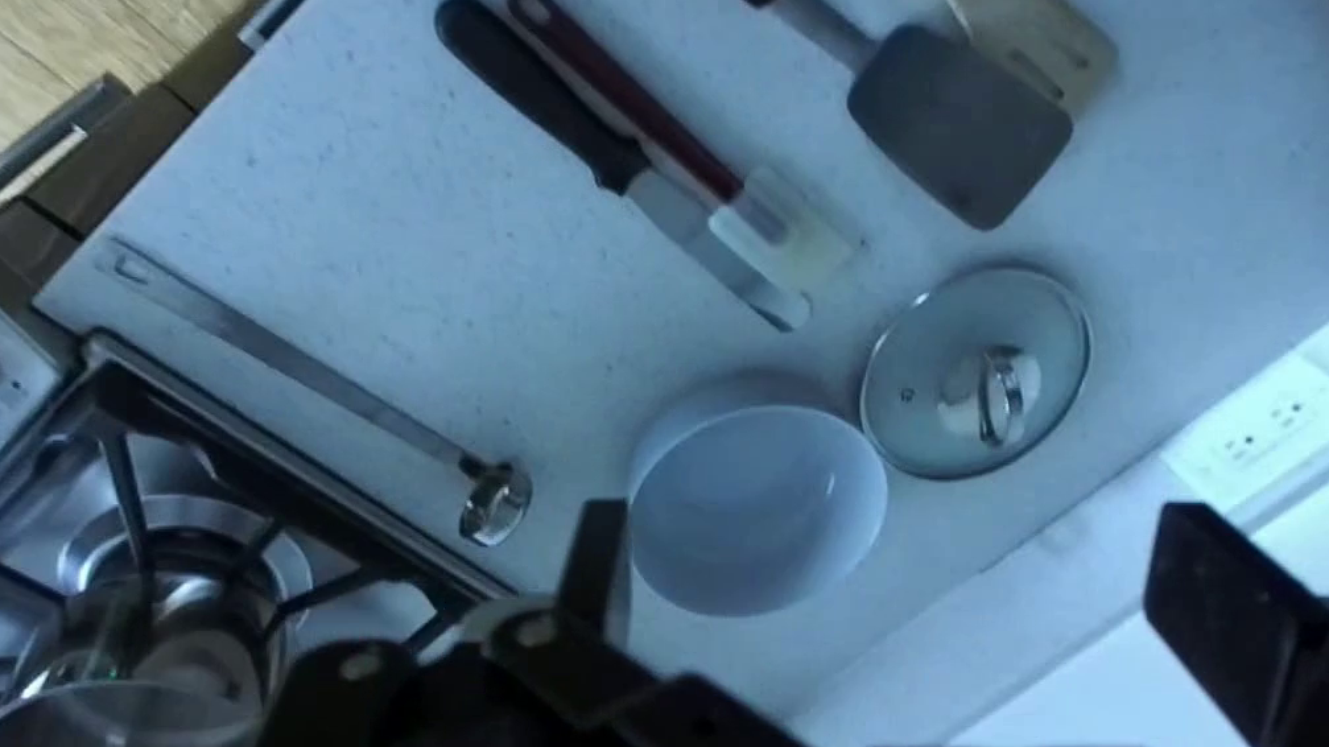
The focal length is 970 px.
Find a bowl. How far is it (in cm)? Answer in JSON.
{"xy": [758, 491], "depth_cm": 68.9}
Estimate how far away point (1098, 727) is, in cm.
67.5
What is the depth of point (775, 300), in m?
0.614
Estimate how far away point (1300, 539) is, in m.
0.662
